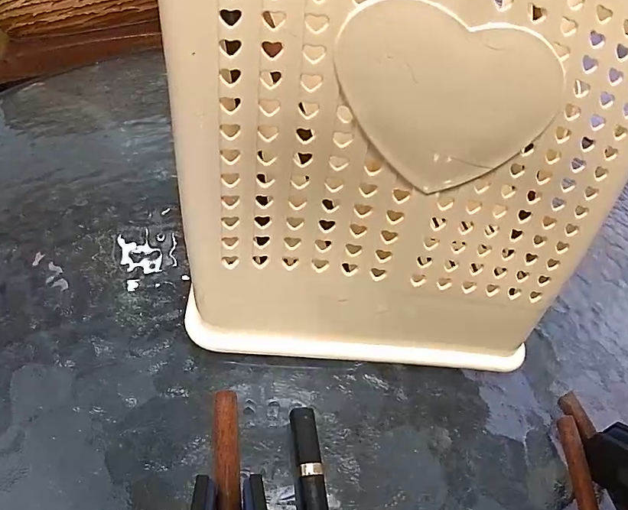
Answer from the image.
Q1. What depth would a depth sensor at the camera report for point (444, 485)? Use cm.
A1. Along the camera's viewing axis, point (444, 485) is 13.3 centimeters out.

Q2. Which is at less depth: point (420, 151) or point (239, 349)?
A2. Comparing how far point (420, 151) and point (239, 349) are from the camera, the nearer is point (420, 151).

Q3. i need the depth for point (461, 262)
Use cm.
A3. The distance between the lens and point (461, 262) is 14.0 centimeters.

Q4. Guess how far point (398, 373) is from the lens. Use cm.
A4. Point (398, 373) sits 16.6 centimeters from the camera.

